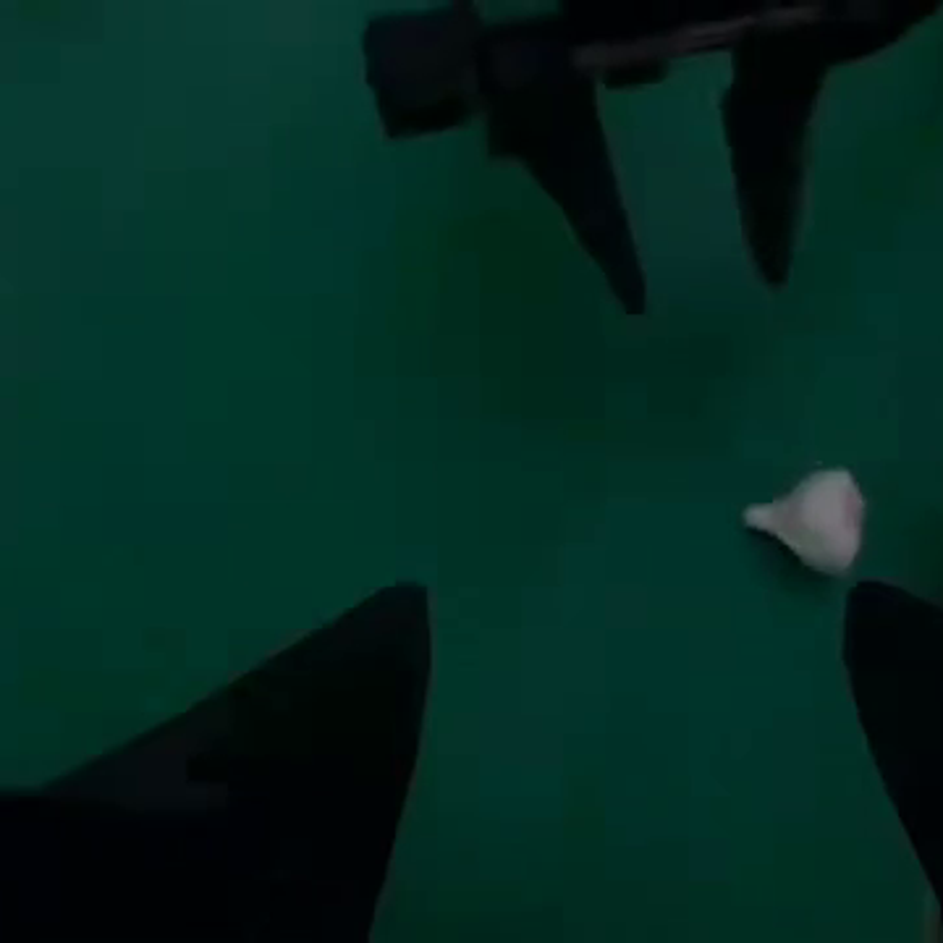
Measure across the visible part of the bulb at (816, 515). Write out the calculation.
Actual span: about 3.7 cm
Edges: (791, 552), (847, 470)
Span in the image = sqrt((847 - 791)^2 + (552 - 470)^2) = 99 px
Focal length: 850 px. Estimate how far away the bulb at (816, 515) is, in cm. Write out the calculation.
Depth = focal length * actual span / span in the image = 850 * 3.7 / 99 = 31.8 cm
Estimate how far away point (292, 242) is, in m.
0.35
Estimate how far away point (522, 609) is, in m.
0.29
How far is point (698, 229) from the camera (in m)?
0.39
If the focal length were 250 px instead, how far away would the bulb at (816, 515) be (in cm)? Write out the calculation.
Depth = focal length * actual span / span in the image = 250 * 3.7 / 99 = 9.3 cm
